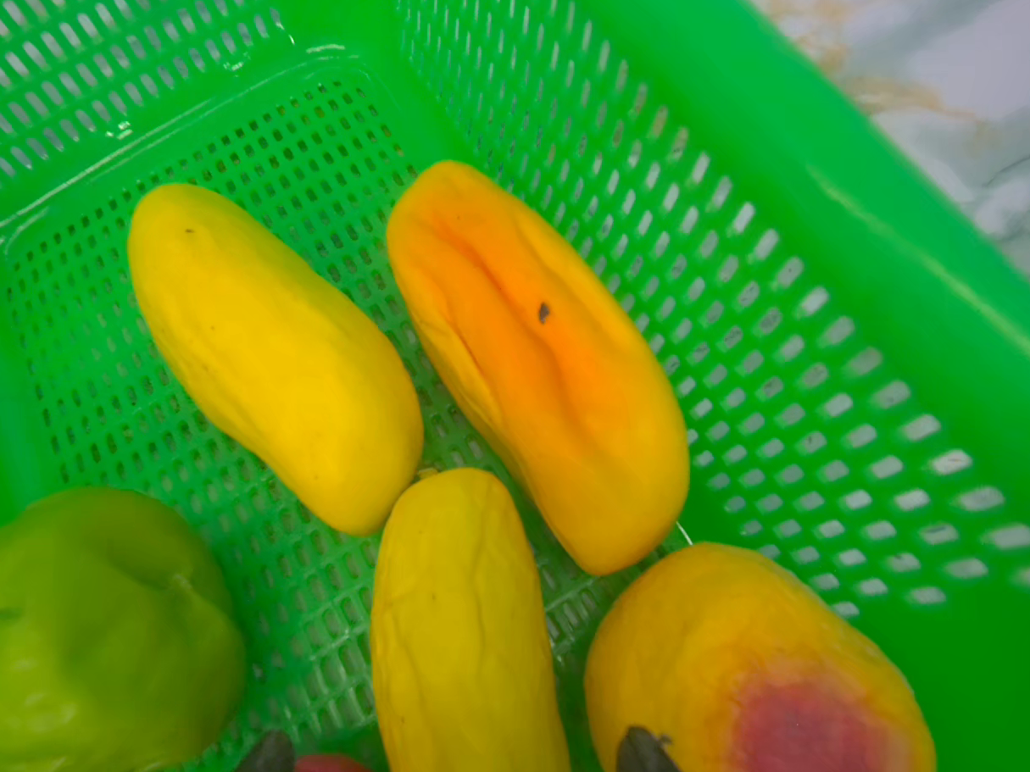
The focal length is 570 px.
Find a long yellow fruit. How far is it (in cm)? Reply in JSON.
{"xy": [462, 647], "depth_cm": 13.0}
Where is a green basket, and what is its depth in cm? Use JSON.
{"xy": [911, 248], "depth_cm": 9.9}
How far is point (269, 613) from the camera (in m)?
0.187
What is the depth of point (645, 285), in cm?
15.9
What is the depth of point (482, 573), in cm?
13.7
